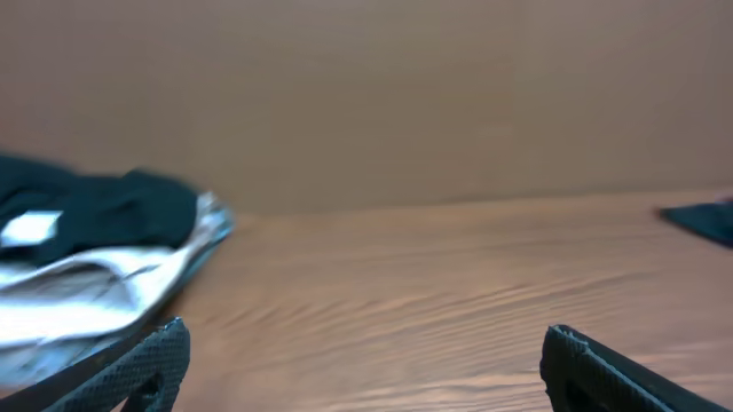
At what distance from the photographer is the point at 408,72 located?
0.56 m

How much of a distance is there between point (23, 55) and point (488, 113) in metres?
0.65

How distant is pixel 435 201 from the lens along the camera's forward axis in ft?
2.22

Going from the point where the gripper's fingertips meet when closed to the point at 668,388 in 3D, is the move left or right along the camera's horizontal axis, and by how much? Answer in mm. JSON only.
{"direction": "right", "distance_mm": 52}

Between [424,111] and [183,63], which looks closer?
[183,63]

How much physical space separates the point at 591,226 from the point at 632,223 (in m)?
0.08

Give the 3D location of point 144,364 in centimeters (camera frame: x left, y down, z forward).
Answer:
(4.7, 3.3, 7.7)

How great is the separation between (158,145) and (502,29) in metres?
0.54

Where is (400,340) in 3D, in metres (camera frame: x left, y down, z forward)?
(-0.032, 0.131, 0.363)

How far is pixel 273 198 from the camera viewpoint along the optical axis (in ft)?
2.01

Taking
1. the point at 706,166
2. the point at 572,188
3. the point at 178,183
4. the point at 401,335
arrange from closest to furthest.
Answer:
the point at 401,335 → the point at 178,183 → the point at 572,188 → the point at 706,166

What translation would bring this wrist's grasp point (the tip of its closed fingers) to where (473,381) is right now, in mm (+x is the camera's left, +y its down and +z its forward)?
(-92, 117, 225)

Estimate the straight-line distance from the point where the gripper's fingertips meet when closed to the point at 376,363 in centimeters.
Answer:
26.4

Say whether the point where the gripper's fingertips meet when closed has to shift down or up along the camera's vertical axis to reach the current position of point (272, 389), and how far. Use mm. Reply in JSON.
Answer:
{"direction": "down", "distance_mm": 119}

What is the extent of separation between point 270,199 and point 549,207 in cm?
48.9

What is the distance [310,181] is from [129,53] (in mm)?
297

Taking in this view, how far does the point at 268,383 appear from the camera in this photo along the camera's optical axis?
1.026 feet

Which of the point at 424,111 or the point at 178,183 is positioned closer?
the point at 178,183

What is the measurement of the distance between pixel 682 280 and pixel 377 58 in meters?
0.50

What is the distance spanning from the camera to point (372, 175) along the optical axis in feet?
2.06

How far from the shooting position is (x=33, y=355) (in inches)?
11.75

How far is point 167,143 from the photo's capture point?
538mm

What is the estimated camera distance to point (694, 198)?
0.72 m

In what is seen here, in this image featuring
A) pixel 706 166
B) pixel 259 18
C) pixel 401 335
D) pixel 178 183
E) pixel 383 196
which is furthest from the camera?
pixel 706 166

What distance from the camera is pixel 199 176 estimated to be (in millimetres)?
571

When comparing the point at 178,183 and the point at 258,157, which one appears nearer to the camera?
the point at 178,183

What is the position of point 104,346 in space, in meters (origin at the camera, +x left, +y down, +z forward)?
(0.228, 0.121, 0.319)
